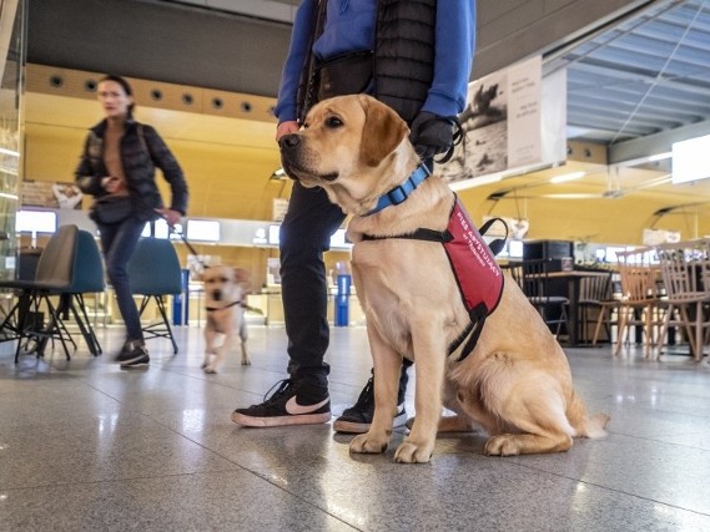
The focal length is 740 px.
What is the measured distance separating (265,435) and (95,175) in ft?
11.8

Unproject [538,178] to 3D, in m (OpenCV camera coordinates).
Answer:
(5.39, -2.56, 21.57)

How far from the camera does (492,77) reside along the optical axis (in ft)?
32.7

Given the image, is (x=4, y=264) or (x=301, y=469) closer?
(x=301, y=469)

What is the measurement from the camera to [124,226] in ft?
17.4

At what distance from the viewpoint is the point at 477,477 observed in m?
1.78

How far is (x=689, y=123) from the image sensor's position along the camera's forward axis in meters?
17.8

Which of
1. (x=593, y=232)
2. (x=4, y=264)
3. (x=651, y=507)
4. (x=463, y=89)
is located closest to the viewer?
(x=651, y=507)

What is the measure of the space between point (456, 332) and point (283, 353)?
5331mm

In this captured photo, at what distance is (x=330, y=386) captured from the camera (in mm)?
4071

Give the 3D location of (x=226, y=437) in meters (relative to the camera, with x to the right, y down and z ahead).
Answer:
(-0.40, 0.54, 2.32)

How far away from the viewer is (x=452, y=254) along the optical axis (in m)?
2.06

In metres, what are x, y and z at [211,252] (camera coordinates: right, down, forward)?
(-3.88, -0.37, 20.09)

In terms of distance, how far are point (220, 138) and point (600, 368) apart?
12.9 m

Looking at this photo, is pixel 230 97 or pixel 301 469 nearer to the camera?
pixel 301 469

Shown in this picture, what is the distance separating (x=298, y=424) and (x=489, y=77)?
8.26 m

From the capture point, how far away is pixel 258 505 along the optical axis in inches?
59.1

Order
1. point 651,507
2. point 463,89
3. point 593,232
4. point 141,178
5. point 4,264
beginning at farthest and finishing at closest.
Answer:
1. point 593,232
2. point 4,264
3. point 141,178
4. point 463,89
5. point 651,507

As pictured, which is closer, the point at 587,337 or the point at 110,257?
the point at 110,257

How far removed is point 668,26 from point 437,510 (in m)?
12.1

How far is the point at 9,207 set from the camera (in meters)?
7.53

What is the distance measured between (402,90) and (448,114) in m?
0.19

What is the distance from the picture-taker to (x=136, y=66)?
516 inches
